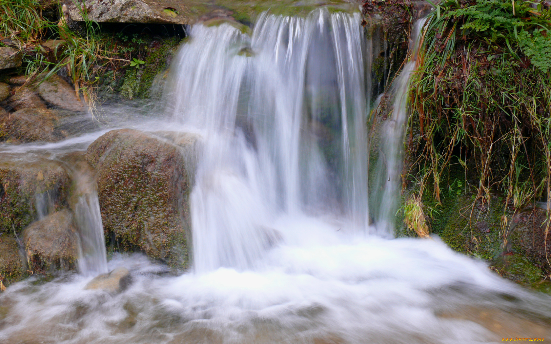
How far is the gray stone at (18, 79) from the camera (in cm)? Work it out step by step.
Opposite edges: (8, 80), (26, 80)
Physical span ≈ 20.8 cm
Span in the image = 26 − 8 = 18 px
Focal length ≈ 330 px
Depth = focal length × physical span ÷ span in the image = 330 × 20.8 ÷ 18 = 381.3 cm
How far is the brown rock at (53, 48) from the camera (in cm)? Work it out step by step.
Opposite edges: (44, 42), (59, 52)
Physical span ≈ 23.5 cm
Span in the image = √((59 − 44)² + (52 − 42)²) = 18 px
Depth = focal length × physical span ÷ span in the image = 330 × 23.5 ÷ 18 = 430.8 cm
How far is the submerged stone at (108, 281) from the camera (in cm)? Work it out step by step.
Opposite edges: (84, 288), (128, 270)
Physical span ≈ 40.5 cm
Span in the image = √((128 − 84)² + (288 − 270)²) = 48 px
Depth = focal length × physical span ÷ span in the image = 330 × 40.5 ÷ 48 = 278.4 cm
